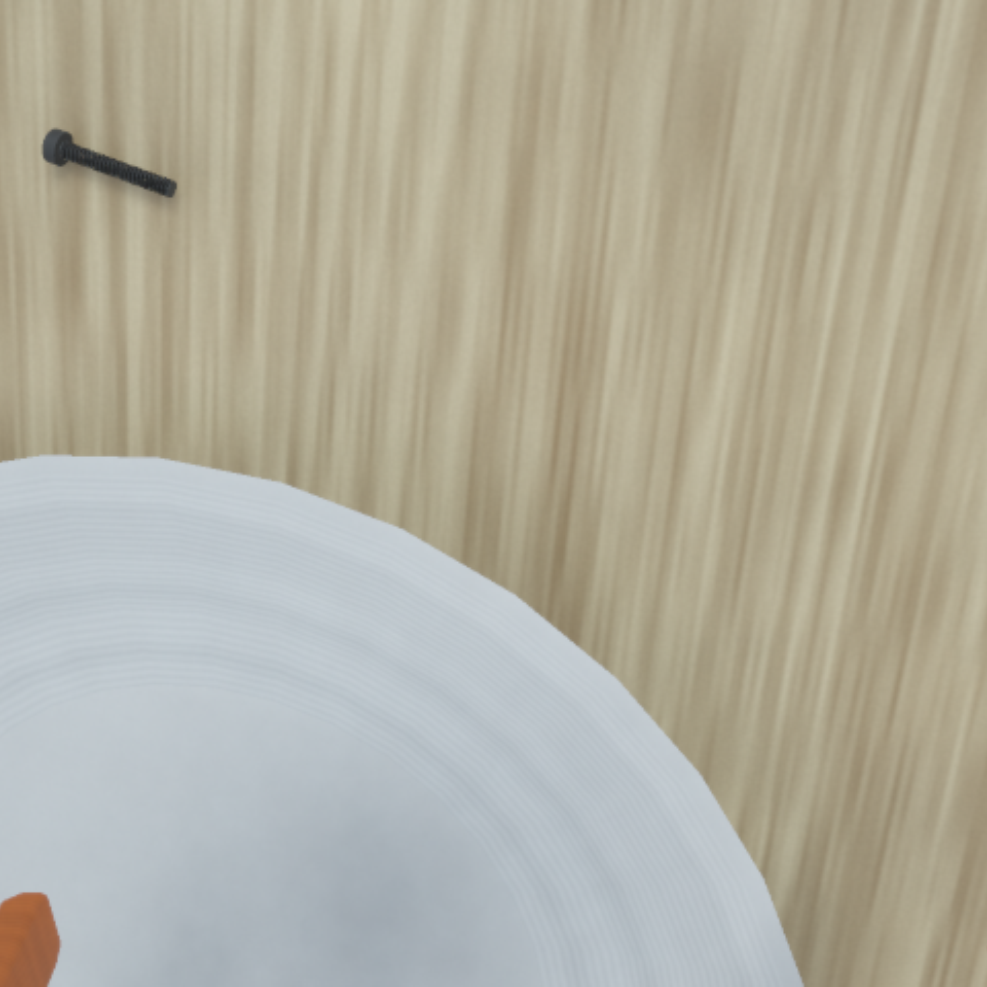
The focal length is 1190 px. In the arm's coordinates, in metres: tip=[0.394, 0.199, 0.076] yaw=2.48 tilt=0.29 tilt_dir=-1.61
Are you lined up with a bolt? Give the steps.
Bolt: pixel (66, 151)
Where the gripper would land: (587, 680)
Error right in the image ≈ -0.088 m
Error up in the image ≈ 0.077 m
Image right, in the arm's axes = (cos(yaw), sin(yaw)) = (cos(2.48), sin(2.48)) = (-0.789, 0.614)
Image up, in the arm's axes = (-sin(yaw), cos(yaw)) = (-0.614, -0.789)
Move = error right × image right + error up × image up = -0.088 × (-0.789, 0.614) + 0.077 × (-0.614, -0.789) = (0.022, -0.115) m
Target = tip + move = (0.394, 0.199) + (0.022, -0.115) = (0.416, 0.084) m
Length of the move = √(0.022² + (-0.115)²) = 0.117 m
Lined up (within 0.02 m)? 0.117 ≥ 0.02, so no
